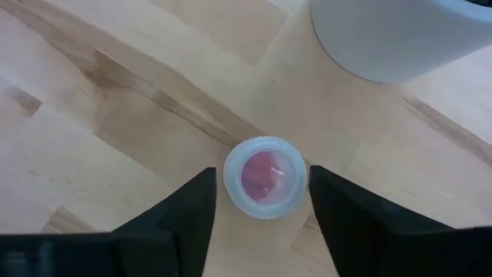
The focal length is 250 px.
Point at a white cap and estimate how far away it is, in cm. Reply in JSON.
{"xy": [265, 172], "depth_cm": 10.1}
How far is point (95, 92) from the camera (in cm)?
15.6
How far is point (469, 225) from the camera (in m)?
0.157
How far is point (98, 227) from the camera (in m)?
0.148
